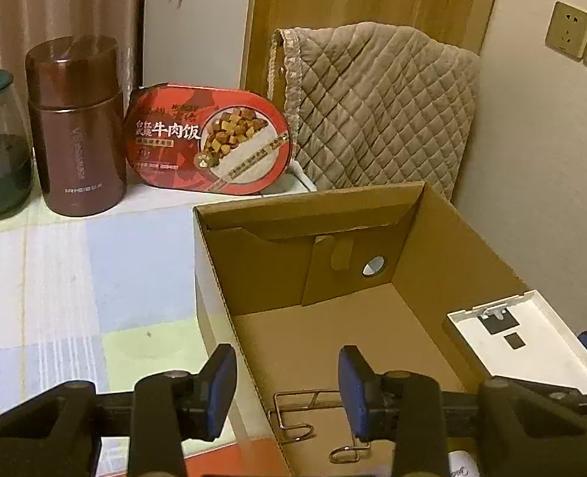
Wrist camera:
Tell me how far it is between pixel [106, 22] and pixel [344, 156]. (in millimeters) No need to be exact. 973 millimetres
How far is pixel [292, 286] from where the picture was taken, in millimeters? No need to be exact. 411 millimetres
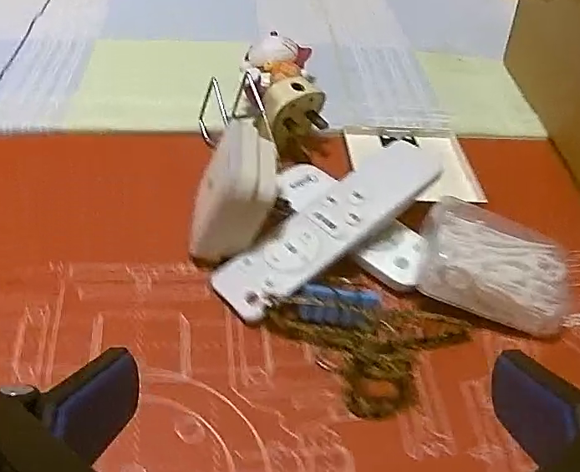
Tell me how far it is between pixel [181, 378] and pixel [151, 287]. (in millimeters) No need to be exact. 61 millimetres
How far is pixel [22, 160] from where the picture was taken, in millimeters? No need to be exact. 400 millimetres
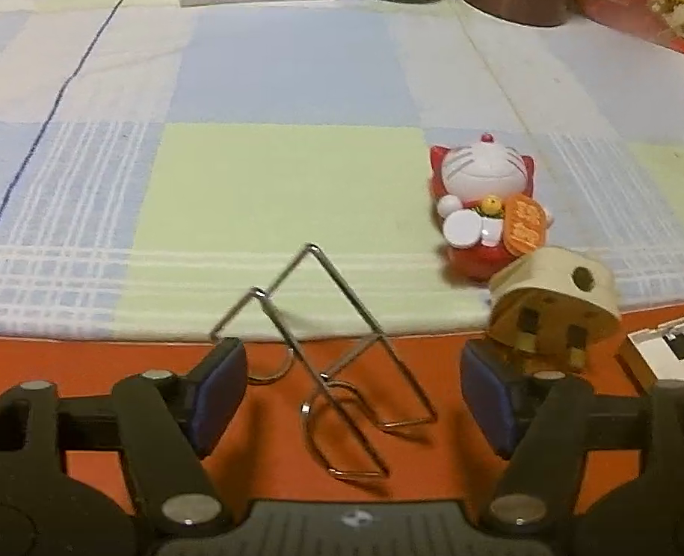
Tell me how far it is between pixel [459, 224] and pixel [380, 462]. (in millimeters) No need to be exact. 97 millimetres
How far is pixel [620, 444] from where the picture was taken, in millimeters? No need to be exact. 93 millimetres
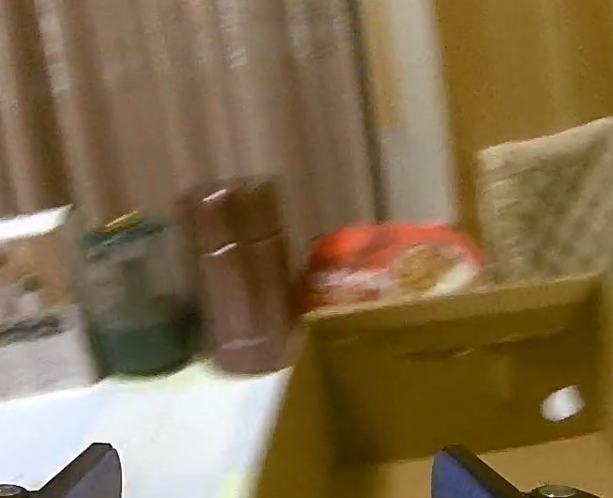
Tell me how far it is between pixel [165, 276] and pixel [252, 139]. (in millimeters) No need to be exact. 862 millimetres
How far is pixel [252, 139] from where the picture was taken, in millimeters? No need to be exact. 1562 millimetres
